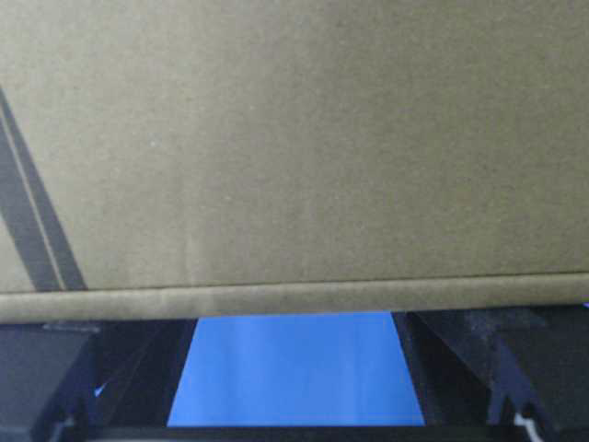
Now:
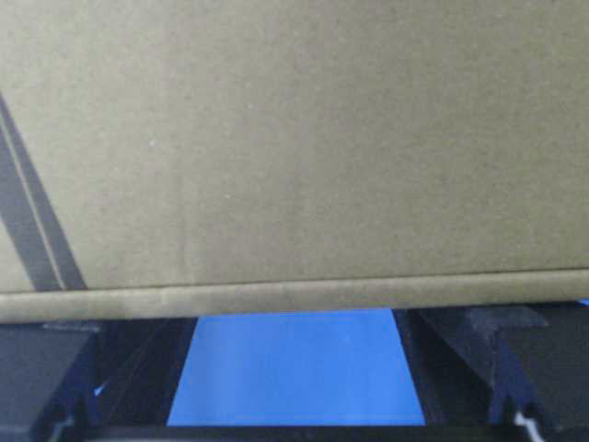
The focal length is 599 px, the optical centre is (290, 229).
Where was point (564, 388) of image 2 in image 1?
on the gripper
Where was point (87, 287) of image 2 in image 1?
moved
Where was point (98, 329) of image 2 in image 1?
on the gripper
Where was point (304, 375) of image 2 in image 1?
[308, 329]
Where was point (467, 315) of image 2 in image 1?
on the gripper
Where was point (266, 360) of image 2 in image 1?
[278, 317]
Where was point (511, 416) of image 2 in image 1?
on the gripper
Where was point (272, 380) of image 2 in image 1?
[283, 334]
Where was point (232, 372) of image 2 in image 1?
[252, 327]
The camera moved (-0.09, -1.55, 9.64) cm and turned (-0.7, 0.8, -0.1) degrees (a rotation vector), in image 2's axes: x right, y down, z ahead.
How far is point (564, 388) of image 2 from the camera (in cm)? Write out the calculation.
In image 1: it moves with the camera, so can't triangulate
Estimated depth ≈ 7.4 cm
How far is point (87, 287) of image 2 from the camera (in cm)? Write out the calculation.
In image 1: it moved, so can't triangulate
Estimated depth ≈ 9.0 cm
